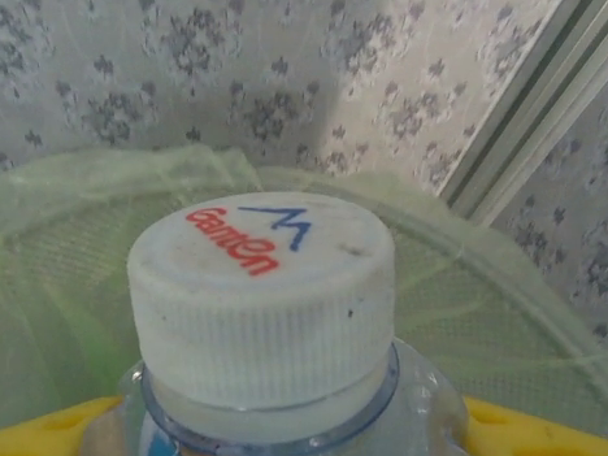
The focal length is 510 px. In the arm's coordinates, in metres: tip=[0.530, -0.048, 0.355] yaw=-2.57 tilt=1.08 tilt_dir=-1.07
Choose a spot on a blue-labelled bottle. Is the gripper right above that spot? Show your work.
Blue-labelled bottle: at (283, 420)
Spot straight below the gripper: (277, 421)
Offset right in the picture ≈ -0.003 m
Offset up in the picture ≈ -0.008 m
Picture right, in the arm's axes = (cos(yaw), sin(yaw)) = (cos(-2.57), sin(-2.57)) = (-0.841, -0.541)
Picture up, in the arm's axes = (-sin(yaw), cos(yaw)) = (0.541, -0.841)
Move = offset right · picture right + offset up · picture up = -0.003 · (-0.841, -0.541) + (-0.008) · (0.541, -0.841) = (-0.002, 0.008) m
Goal = tip + move = (0.530, -0.048) + (-0.002, 0.008) = (0.528, -0.040) m
Distance to move = √((-0.002)² + 0.008²) = 0.008 m
Lined up (within 0.02 m)? 0.008 < 0.02, so yes
